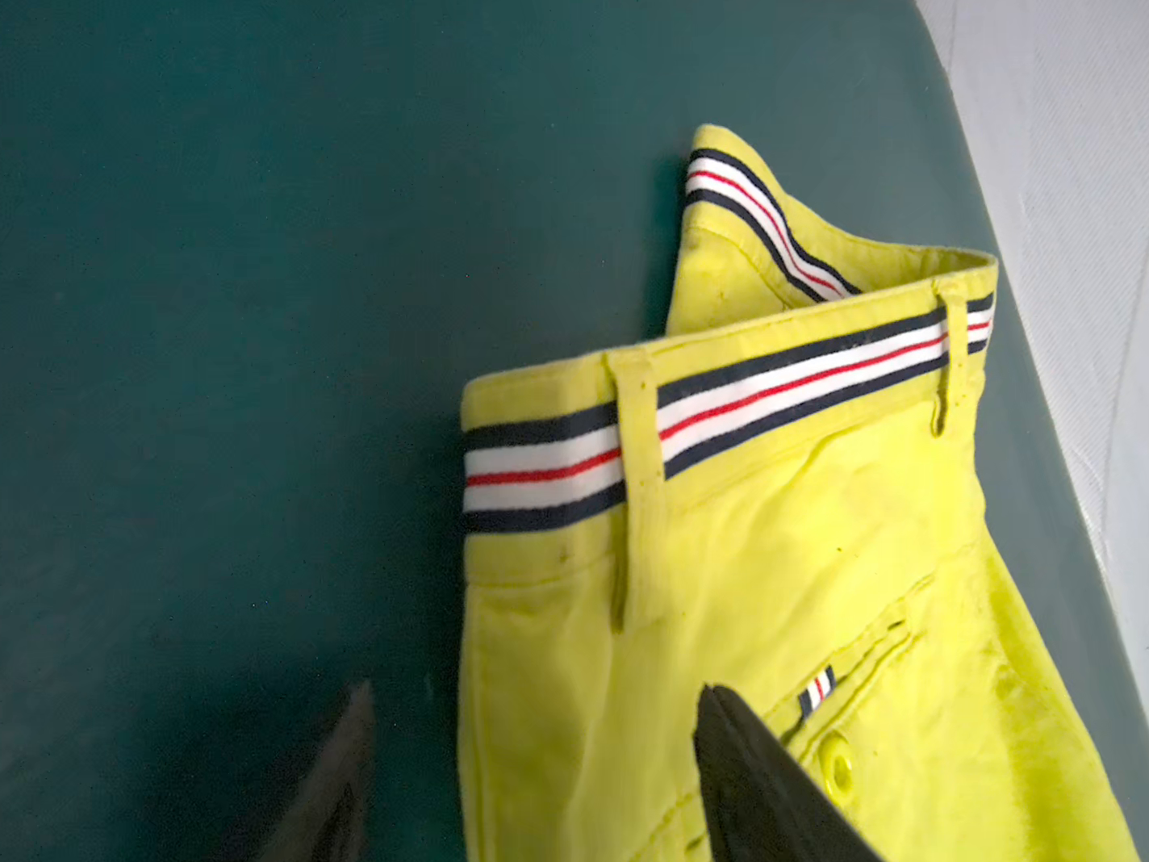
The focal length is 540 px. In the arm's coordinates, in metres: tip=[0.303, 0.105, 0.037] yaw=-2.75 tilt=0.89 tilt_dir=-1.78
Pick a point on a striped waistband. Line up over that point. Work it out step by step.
Striped waistband: at (732, 414)
Spot straight below the gripper: (537, 721)
Gap right in the picture ≈ 0.049 m
Gap up in the picture ≈ 0.056 m
Picture right, in the arm's axes = (cos(yaw), sin(yaw)) = (cos(-2.75), sin(-2.75)) = (-0.924, -0.382)
Picture up, in the arm's axes = (-sin(yaw), cos(yaw)) = (0.382, -0.924)
Move = gap right × picture right + gap up × picture up = 0.049 × (-0.924, -0.382) + 0.056 × (0.382, -0.924) = (-0.024, -0.070) m
Target = tip + move = (0.303, 0.105) + (-0.024, -0.070) = (0.279, 0.035) m
Distance to move = √((-0.024)² + (-0.070)²) = 0.074 m
Lined up before moving (within 0.02 m)? 0.074 ≥ 0.02, so no
